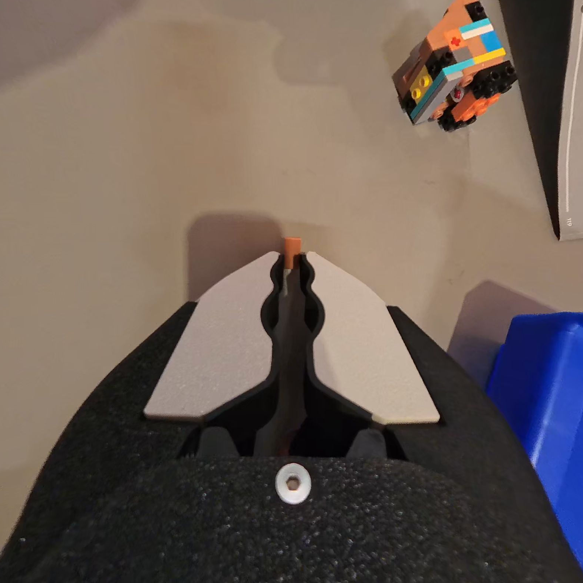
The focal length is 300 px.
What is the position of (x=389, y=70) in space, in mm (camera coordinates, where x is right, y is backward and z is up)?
(56, -162, 126)

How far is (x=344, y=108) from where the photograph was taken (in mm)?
159

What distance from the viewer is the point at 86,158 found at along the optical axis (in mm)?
149

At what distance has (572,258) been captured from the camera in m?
0.162

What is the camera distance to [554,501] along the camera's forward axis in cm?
10.2

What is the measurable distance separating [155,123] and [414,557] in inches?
7.39

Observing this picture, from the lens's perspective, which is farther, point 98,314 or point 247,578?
point 98,314

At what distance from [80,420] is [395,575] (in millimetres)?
63

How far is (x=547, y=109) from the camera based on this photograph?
166 millimetres

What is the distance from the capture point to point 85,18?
152 mm

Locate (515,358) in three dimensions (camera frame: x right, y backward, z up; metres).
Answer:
(0.091, -0.122, -0.026)

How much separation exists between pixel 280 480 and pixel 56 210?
164 millimetres

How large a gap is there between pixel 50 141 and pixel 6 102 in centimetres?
3.0

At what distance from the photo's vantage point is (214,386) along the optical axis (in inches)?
2.80

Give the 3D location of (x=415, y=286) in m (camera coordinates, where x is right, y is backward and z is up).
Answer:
(0.065, -0.156, 0.003)

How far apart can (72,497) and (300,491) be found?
3.9 centimetres

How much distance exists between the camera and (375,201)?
6.19 inches

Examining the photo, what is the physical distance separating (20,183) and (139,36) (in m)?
0.099

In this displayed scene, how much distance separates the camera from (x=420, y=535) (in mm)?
47
